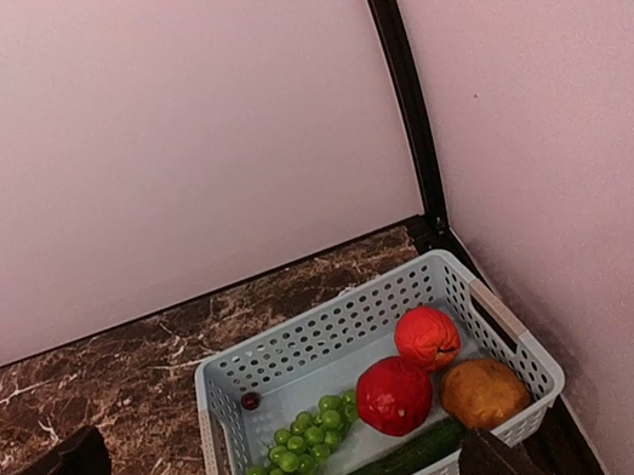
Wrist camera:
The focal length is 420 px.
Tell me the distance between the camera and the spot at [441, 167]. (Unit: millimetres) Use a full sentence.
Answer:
The spot at [441, 167] appears at a camera distance of 577mm.
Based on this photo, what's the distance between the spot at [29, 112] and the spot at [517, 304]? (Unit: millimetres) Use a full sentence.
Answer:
The direct distance between the spot at [29, 112] and the spot at [517, 304] works out to 683mm.
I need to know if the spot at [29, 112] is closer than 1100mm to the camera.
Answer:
yes
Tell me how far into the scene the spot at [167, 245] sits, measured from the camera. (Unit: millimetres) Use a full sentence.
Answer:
Measured from the camera, the spot at [167, 245] is 618mm away.
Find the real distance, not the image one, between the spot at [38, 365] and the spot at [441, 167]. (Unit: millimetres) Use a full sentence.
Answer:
The vector from the spot at [38, 365] to the spot at [441, 167] has a length of 788mm.
